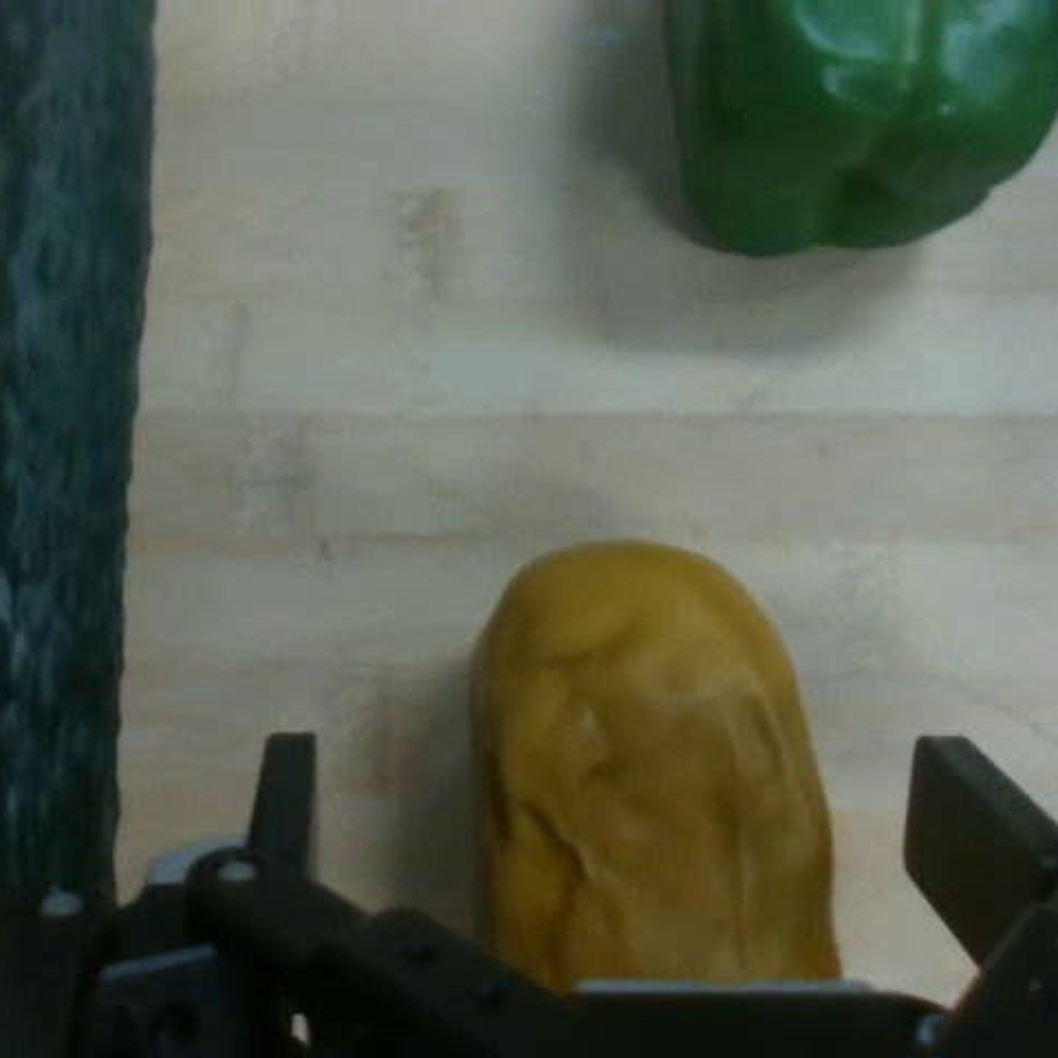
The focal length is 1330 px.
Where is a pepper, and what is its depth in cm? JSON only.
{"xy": [843, 122], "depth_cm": 20.4}
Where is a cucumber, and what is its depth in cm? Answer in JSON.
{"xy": [5, 799], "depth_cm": 20.2}
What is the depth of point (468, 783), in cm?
23.4
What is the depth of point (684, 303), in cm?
25.2
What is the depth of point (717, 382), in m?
0.248
